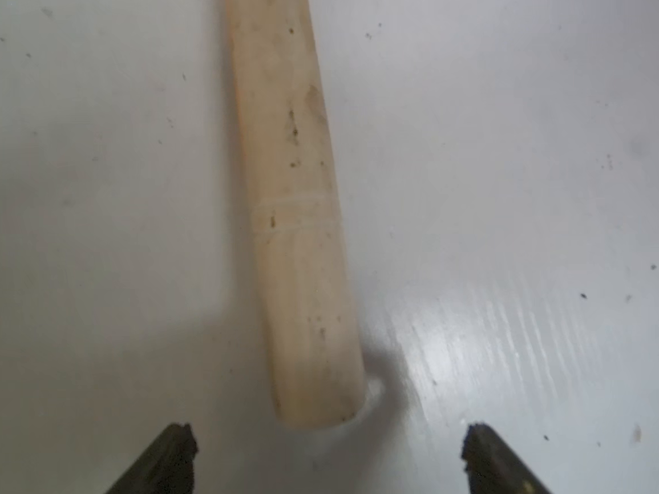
camera-to-pixel x=603, y=45 distance: 0.127 metres
pixel x=205, y=381 camera range: 0.108 metres
direct distance pixel x=338, y=1–pixel x=205, y=381: 0.110 metres
pixel x=252, y=408 depth (from camera): 0.111 metres
sensor-to-pixel x=199, y=141 distance: 0.105 metres
